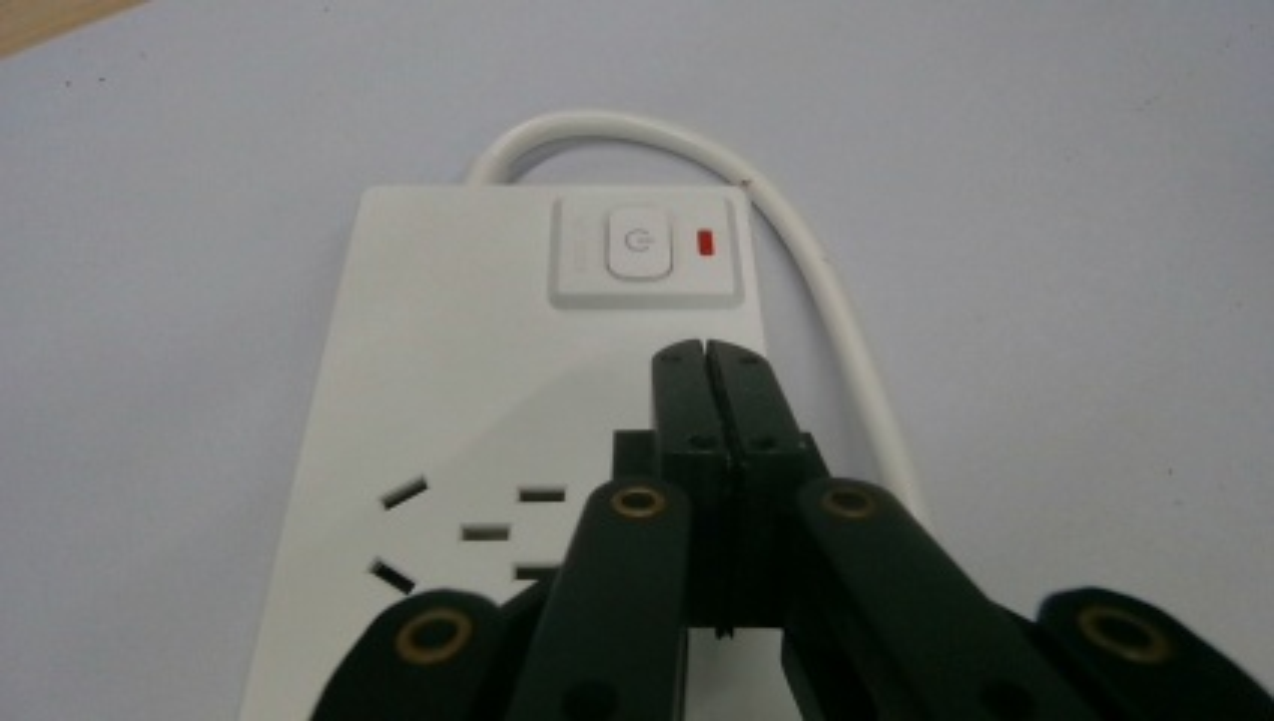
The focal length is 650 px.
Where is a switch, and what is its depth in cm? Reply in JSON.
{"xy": [638, 232], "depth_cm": 13.4}
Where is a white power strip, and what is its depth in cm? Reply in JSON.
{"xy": [518, 289], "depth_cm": 12.9}
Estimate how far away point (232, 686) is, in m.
0.117
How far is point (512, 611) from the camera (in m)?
0.064
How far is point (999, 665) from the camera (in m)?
0.050
